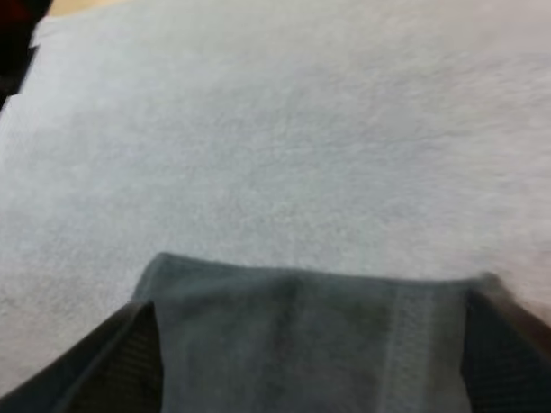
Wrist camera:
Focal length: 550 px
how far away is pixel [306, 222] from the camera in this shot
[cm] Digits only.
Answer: 38.4
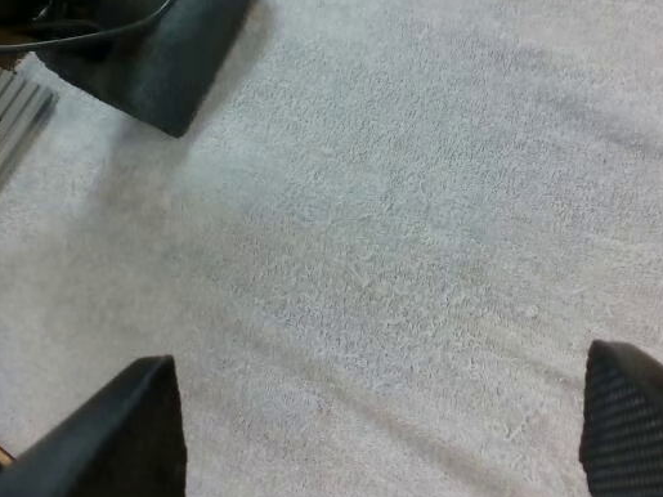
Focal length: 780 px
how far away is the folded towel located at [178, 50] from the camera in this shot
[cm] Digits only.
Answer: 59.4
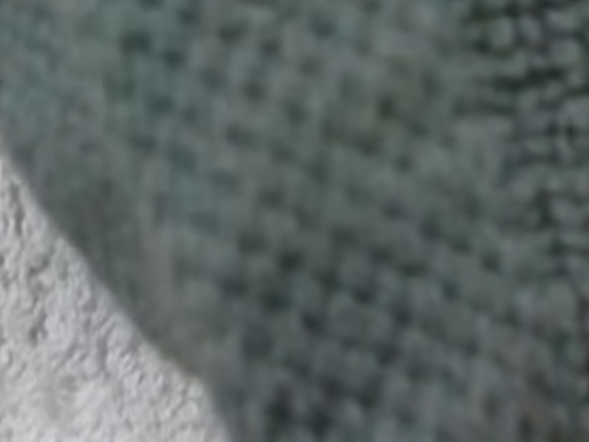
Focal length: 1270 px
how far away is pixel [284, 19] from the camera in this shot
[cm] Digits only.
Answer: 9.0
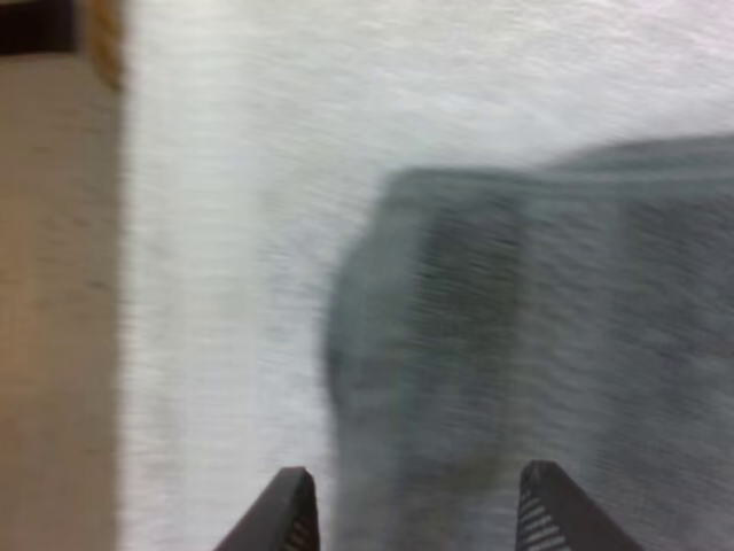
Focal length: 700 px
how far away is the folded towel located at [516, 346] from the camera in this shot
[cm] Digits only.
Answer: 17.5
